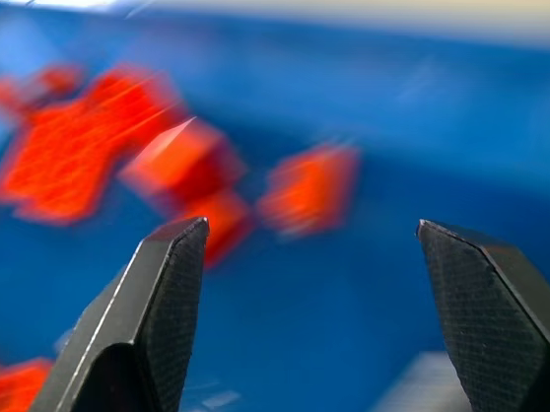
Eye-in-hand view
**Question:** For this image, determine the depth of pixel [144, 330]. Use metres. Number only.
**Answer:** 0.059

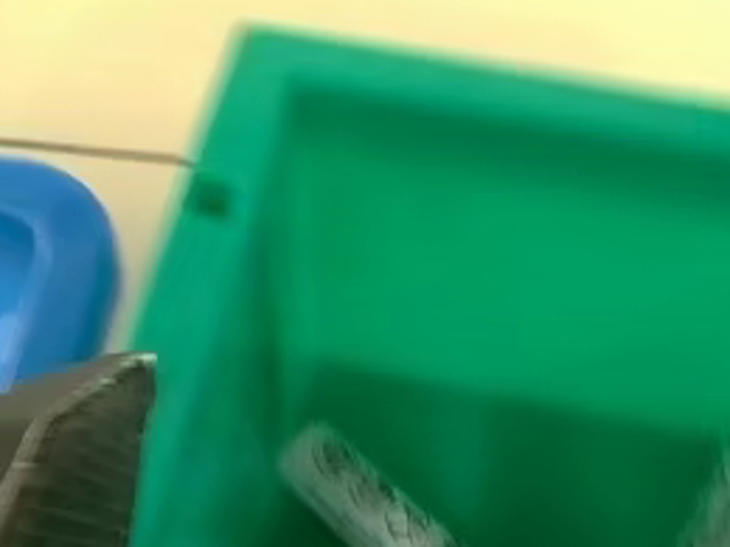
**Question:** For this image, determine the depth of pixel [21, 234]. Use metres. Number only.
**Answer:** 0.167

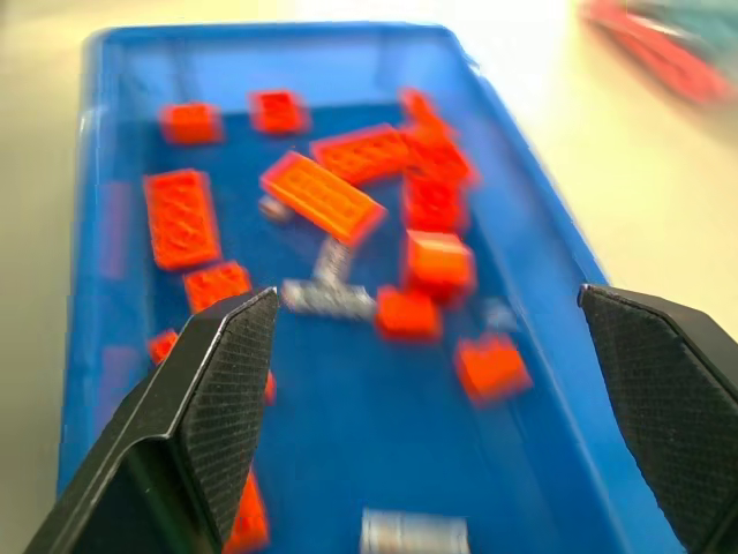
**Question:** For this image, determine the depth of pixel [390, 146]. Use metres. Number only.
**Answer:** 0.303

